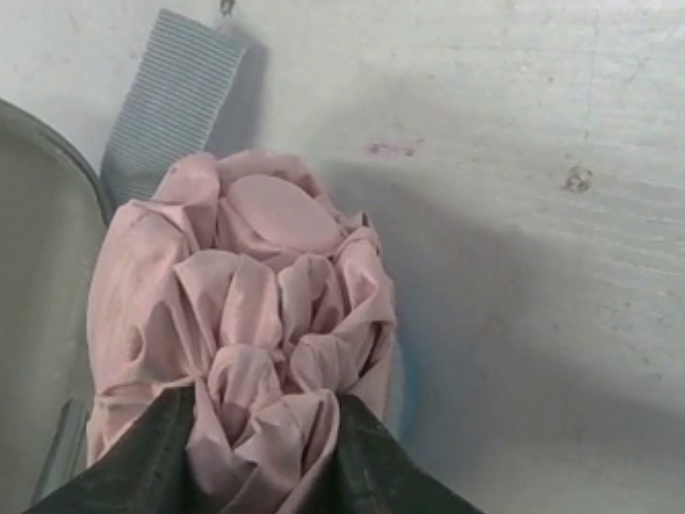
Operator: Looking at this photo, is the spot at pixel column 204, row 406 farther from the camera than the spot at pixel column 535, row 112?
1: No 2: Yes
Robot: 1: No
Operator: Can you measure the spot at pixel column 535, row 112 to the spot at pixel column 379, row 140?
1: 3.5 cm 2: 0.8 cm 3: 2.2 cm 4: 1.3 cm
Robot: 1: 3.5 cm
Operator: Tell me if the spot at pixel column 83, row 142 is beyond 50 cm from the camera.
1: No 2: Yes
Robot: 1: No
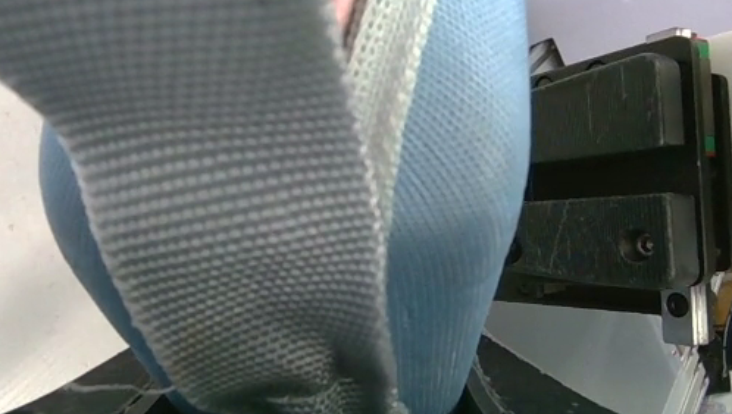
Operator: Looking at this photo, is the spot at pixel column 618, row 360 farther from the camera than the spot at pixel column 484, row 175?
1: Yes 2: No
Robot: 1: Yes
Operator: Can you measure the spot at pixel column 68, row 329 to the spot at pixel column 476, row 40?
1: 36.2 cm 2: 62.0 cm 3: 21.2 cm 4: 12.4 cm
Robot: 1: 36.2 cm
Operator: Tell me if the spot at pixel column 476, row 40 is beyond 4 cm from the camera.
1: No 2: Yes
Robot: 2: Yes
